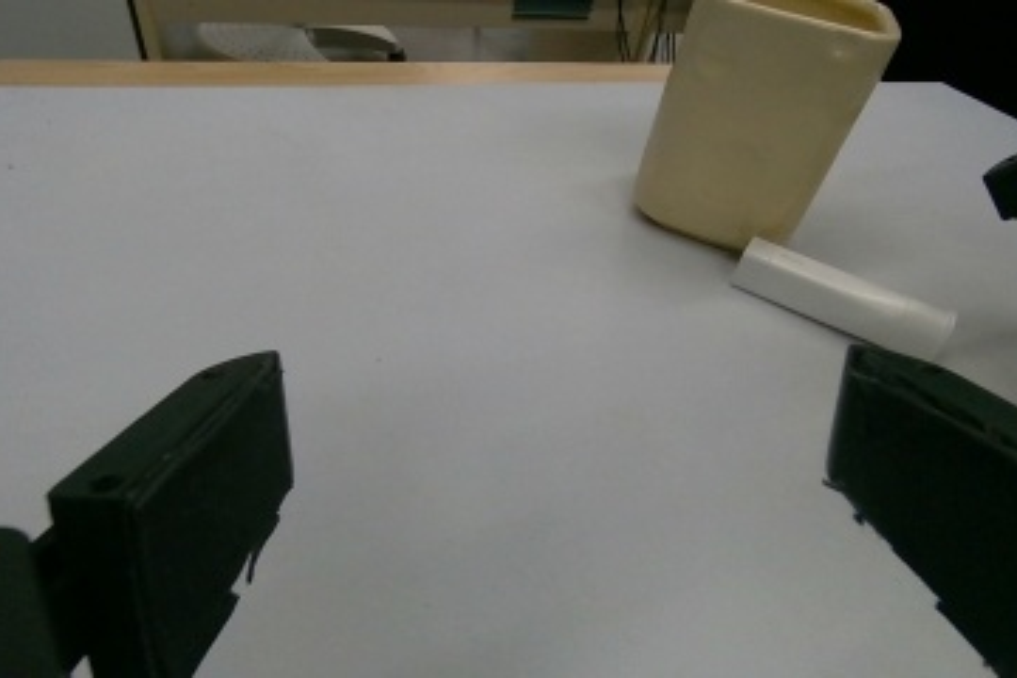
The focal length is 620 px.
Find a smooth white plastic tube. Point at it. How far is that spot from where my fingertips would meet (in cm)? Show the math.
Where the fingertips would meet: at (547, 380), depth ≈ 11.4 cm
Smooth white plastic tube: at (783, 275), depth ≈ 27.6 cm
Forward = object depth − fingertip depth = 27.6 − 11.4 = 16.2 cm
Right of the fingertips ≈ 12.1 cm
Down from the fingertips ≈ -3.6 cm
Straight-line distance = √(forward² + right² + down²) = √(16.2² + 12.1² + (-3.6)²) = 20.5 cm
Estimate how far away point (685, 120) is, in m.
0.276
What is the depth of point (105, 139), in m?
0.310
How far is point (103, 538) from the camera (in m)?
0.058
